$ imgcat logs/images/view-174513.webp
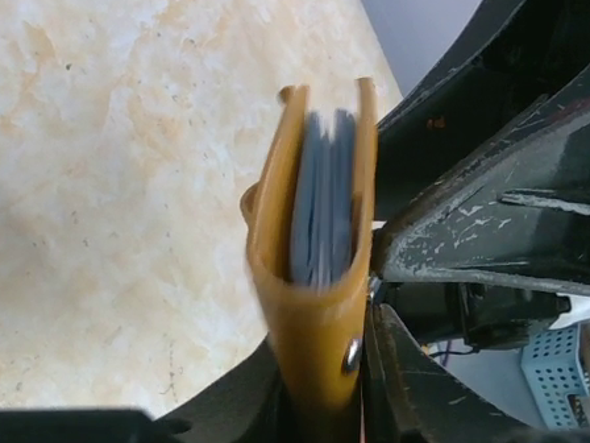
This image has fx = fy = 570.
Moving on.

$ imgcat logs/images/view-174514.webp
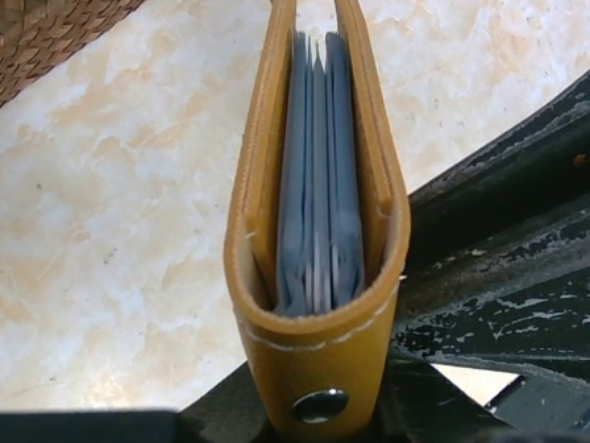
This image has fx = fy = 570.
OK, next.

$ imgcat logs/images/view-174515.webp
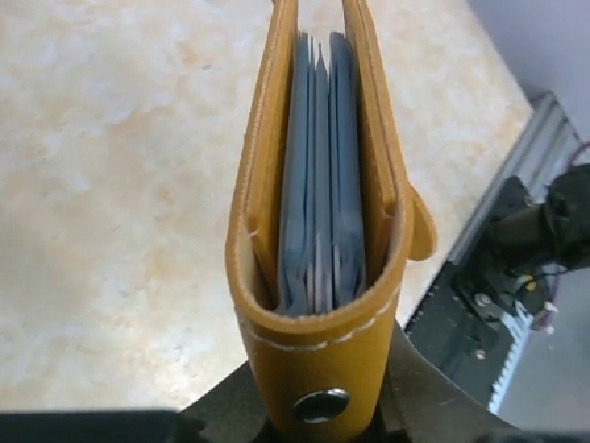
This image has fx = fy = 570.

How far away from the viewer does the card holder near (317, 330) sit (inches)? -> approximately 2.2 inches
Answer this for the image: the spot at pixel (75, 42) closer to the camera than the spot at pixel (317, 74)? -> nope
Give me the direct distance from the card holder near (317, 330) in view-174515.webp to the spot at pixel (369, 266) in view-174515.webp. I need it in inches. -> approximately 0.6 inches
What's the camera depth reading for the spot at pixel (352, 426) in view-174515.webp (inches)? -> approximately 3.0 inches
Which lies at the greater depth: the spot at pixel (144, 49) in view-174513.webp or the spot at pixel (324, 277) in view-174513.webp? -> the spot at pixel (144, 49) in view-174513.webp
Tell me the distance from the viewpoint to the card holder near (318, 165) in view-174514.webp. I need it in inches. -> approximately 3.0 inches
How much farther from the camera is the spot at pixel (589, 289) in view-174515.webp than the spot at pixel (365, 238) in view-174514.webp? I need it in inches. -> 24.4 inches
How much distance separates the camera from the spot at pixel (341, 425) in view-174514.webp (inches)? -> approximately 2.9 inches
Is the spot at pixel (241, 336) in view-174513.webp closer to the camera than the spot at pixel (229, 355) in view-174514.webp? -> nope
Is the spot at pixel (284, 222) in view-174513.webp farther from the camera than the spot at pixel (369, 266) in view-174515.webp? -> yep
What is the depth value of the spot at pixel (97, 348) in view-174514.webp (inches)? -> approximately 10.9 inches
